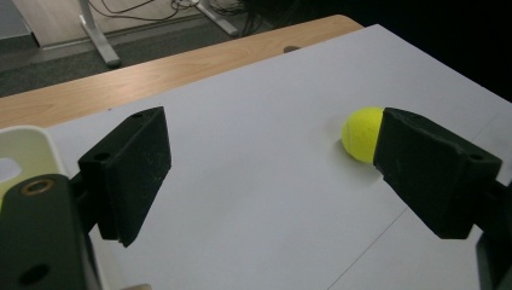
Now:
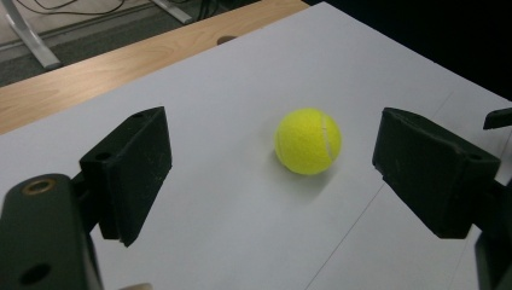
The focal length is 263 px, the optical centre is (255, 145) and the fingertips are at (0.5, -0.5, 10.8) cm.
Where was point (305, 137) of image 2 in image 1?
[373, 128]
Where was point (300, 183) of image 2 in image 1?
[360, 169]
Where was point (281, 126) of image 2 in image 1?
[351, 119]
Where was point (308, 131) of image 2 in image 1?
[376, 123]
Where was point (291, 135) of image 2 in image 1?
[361, 126]
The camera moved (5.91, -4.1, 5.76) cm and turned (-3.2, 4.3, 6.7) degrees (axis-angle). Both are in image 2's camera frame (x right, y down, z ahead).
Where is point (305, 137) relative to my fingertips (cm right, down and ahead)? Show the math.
Match in image 1: (373, 128)
Lens distortion: small
Corrected for the turn = (373, 128) rotated by (3.2, -4.3, -6.7) degrees = (347, 102)
Parallax in x = 347 − 305 = 42 px
Pixels from centre = 347 − 255 = 92 px
Depth = (focal length × move right − pixels from centre × move ahead) / parallax = (263 × 5.91 − 92 × 5.76) / 42 = (1554.33 − 529.92) / 42 = 1024.41 / 42 = 24.4 cm
Right of the camera = (x − centre x) × depth / focal length = (305 − 255) × 24.4 / 263 = 4.6 cm
Down from the camera = (y − centre y) × depth / focal length = (137 − 145) × 24.4 / 263 = -0.7 cm
From the fingertips = (right, down, depth) − fingertips = (4.6, -0.7, 24.4) − (0.5, -0.5, 10.8) = (4.1, -0.2, 13.6) cm
Between the fingers? no
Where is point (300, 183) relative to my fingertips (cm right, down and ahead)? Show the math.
Match in image 1: (360, 169)
Lens distortion: small
Corrected for the turn = (360, 169) rotated by (3.2, -4.3, -6.7) degrees = (339, 143)
Parallax in y = 143 − 183 = -40 px
Pixels from centre = 143 − 145 = -2 px
Depth = (focal length × move down − pixels from centre × move ahead) / parallax = (263 × (-4.1) − (-2) × 5.76) / (-40) = (-1078.3 − (-11.52)) / (-40) = -1066.78 / (-40) = 26.7 cm
Right of the camera = (x − centre x) × depth / focal length = (300 − 255) × 26.7 / 263 = 4.6 cm
Down from the camera = (y − centre y) × depth / focal length = (183 − 145) × 26.7 / 263 = 3.9 cm
From the fingertips = (right, down, depth) − fingertips = (4.6, 3.9, 26.7) − (0.5, -0.5, 10.8) = (4.1, 4.4, 15.9) cm
Between the fingers? no
